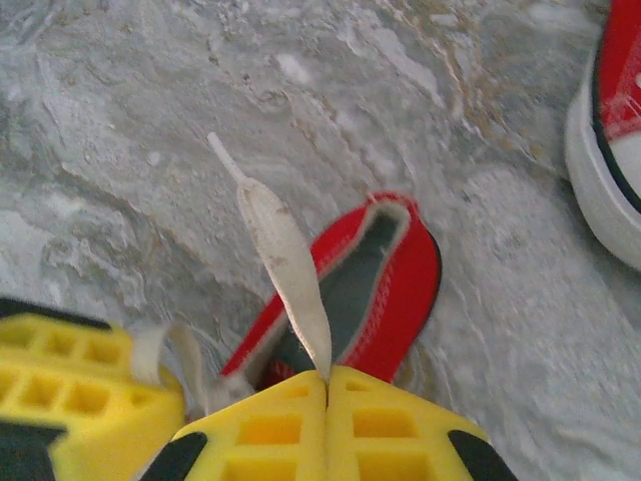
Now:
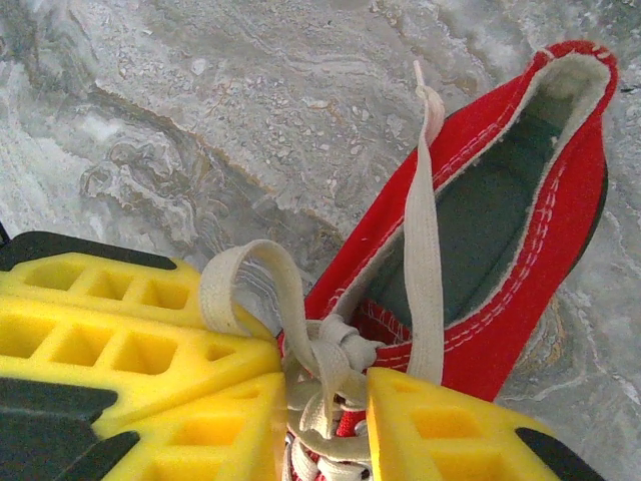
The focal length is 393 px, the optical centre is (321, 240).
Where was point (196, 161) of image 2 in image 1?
[148, 238]
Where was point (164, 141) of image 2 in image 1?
[121, 220]
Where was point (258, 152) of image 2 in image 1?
[201, 233]
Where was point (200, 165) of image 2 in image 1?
[152, 242]
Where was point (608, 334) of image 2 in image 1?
[458, 381]
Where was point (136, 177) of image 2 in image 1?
[94, 250]
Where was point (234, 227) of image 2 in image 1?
[179, 296]
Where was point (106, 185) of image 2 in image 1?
[66, 256]
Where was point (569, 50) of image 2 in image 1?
[385, 199]
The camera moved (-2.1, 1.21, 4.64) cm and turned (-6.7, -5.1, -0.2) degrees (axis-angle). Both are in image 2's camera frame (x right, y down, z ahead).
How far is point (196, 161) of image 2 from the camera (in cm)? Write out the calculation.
Match in image 1: (148, 238)
Lens distortion: small
Without the rotation = (148, 238) rotated by (6.7, 5.1, 0.2) degrees = (187, 192)
Parallax in y = 192 - 161 = 31 px
Pixels from centre = 192 - 240 = -48 px
Depth = (focal length · move down - pixels from centre · move ahead) / parallax = (393 · 1.21 - (-48) · 4.64) / 31 = (475.53 - (-222.72)) / 31 = 698.25 / 31 = 22.5 cm
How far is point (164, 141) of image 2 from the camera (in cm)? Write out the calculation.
Match in image 1: (121, 220)
Lens distortion: small
Without the rotation = (121, 220) rotated by (6.7, 5.1, 0.2) degrees = (161, 175)
Parallax in y = 175 - 141 = 34 px
Pixels from centre = 175 - 240 = -65 px
Depth = (focal length · move down - pixels from centre · move ahead) / parallax = (393 · 1.21 - (-65) · 4.64) / 34 = (475.53 - (-301.6)) / 34 = 777.13 / 34 = 22.9 cm
